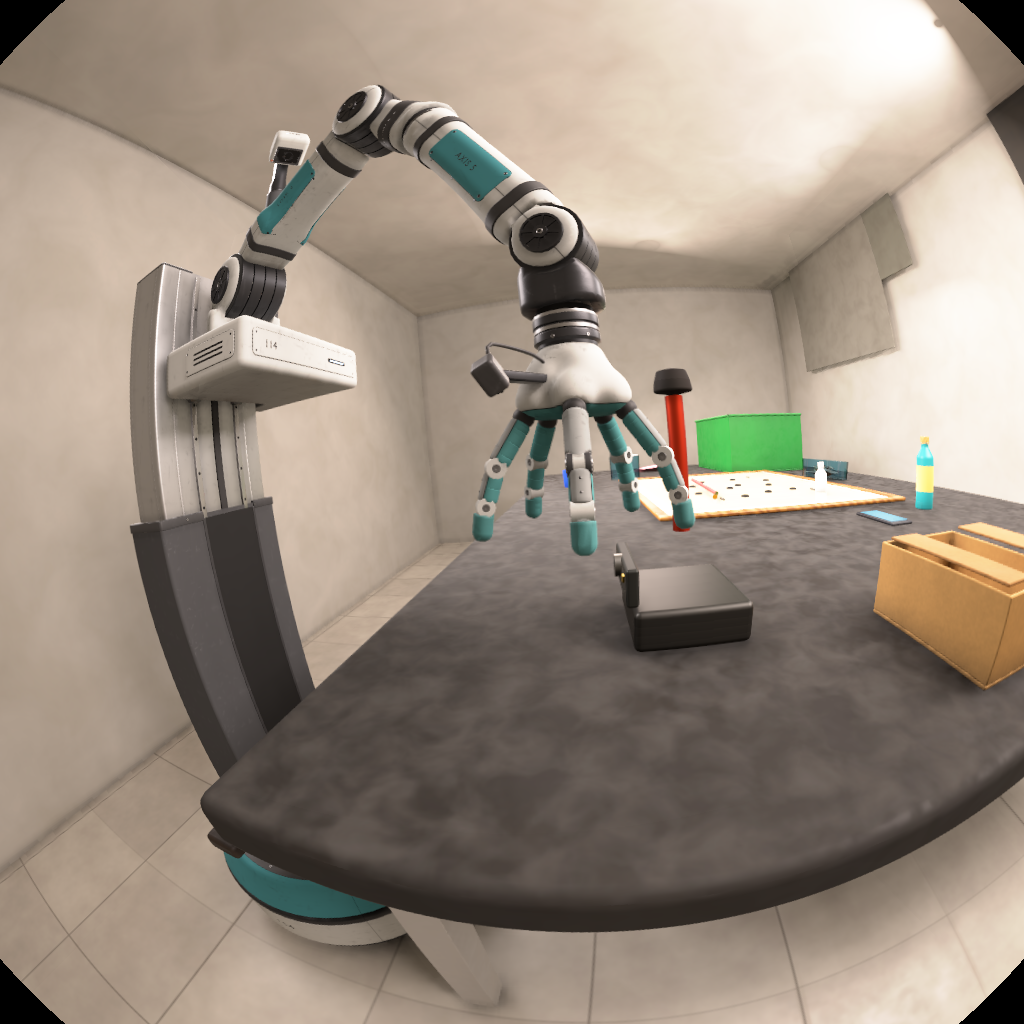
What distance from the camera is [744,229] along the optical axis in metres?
2.29

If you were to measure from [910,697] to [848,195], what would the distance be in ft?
10.57

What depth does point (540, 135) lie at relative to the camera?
145.4cm

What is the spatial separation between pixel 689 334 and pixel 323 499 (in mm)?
3796

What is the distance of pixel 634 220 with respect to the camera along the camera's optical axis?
236.4cm

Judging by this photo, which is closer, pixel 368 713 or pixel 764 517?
pixel 368 713

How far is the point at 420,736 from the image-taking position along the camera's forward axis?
12.30 inches

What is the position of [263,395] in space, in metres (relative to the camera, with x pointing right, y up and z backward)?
(-0.461, 0.216, -0.642)

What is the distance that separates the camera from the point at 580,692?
0.36m

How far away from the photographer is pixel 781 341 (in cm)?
355.2

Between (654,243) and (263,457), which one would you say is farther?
(654,243)

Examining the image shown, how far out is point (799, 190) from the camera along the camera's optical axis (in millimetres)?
1609

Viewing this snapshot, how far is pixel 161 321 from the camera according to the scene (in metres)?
0.45

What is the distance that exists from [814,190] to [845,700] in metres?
3.11

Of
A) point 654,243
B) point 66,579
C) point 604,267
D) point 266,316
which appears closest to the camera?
point 266,316

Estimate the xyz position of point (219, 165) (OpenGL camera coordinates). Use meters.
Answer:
(-1.439, 1.704, -1.116)

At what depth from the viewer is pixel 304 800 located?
22.5 centimetres

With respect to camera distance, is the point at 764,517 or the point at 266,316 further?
the point at 764,517

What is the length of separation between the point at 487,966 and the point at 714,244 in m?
4.11

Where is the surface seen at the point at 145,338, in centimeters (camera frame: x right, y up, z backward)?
(-61.4, 29.1, -44.6)

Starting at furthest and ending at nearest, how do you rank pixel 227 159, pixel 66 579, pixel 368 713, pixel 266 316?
pixel 227 159 > pixel 66 579 > pixel 266 316 > pixel 368 713

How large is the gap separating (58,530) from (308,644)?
1.54 meters

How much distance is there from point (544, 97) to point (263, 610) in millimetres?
2209
